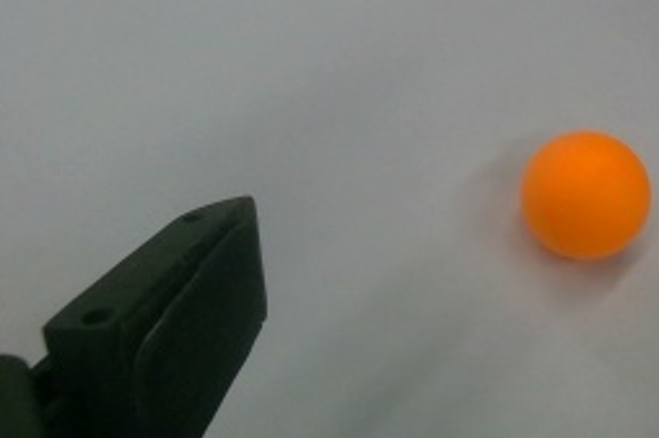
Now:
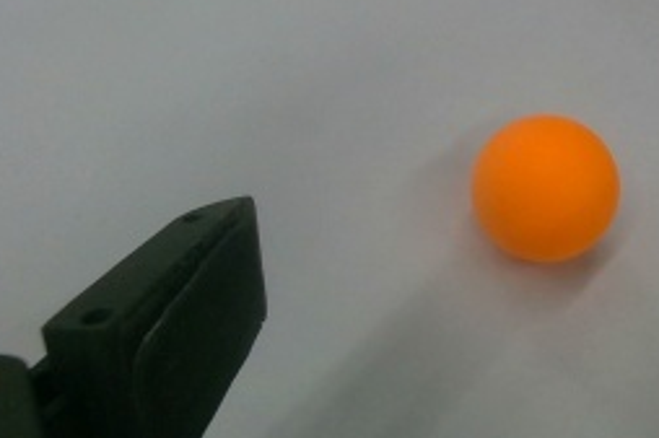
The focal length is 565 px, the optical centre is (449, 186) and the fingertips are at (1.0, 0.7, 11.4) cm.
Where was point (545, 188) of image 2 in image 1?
[588, 194]
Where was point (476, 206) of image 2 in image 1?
[524, 209]
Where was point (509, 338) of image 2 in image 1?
[544, 331]
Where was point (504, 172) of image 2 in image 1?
[549, 180]
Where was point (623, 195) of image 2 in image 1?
[654, 202]
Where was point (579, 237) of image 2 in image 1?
[615, 238]
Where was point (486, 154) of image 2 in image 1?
[533, 164]
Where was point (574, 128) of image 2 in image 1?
[612, 143]
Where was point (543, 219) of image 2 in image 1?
[585, 220]
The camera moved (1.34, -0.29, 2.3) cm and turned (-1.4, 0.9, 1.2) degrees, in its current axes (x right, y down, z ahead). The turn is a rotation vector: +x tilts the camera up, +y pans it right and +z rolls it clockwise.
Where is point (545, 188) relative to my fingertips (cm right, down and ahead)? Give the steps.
Match in image 1: (588, 194)
Lens distortion: small
Without the rotation = (588, 194) rotated by (1.4, -0.9, -1.2) degrees = (579, 177)
Parallax in x = 579 - 545 = 34 px
Pixels from centre = 579 - 449 = 130 px
Depth = (focal length * move right - pixels from centre * move ahead) / parallax = (565 * 1.34 - 130 * 2.3) / 34 = (757.1 - 299) / 34 = 458.1 / 34 = 13.5 cm
Right of the camera = (x - centre x) * depth / focal length = (545 - 449) * 13.5 / 565 = 2.3 cm
Down from the camera = (y - centre y) * depth / focal length = (188 - 186) * 13.5 / 565 = 0.0 cm
From the fingertips = (right, down, depth) - fingertips = (2.3, 0.0, 13.5) - (1.0, 0.7, 11.4) = (1.3, -0.7, 2.1) cm
Between the fingers? no
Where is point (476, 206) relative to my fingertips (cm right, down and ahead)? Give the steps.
Match in image 1: (524, 209)
Lens distortion: small
Without the rotation = (524, 209) rotated by (1.4, -0.9, -1.2) degrees = (515, 194)
Parallax in x = 515 - 476 = 39 px
Pixels from centre = 515 - 449 = 66 px
Depth = (focal length * move right - pixels from centre * move ahead) / parallax = (565 * 1.34 - 66 * 2.3) / 39 = (757.1 - 151.8) / 39 = 605.3 / 39 = 15.5 cm
Right of the camera = (x - centre x) * depth / focal length = (476 - 449) * 15.5 / 565 = 0.7 cm
Down from the camera = (y - centre y) * depth / focal length = (206 - 186) * 15.5 / 565 = 0.5 cm
From the fingertips = (right, down, depth) - fingertips = (0.7, 0.5, 15.5) - (1.0, 0.7, 11.4) = (-0.3, -0.2, 4.1) cm
Between the fingers? no
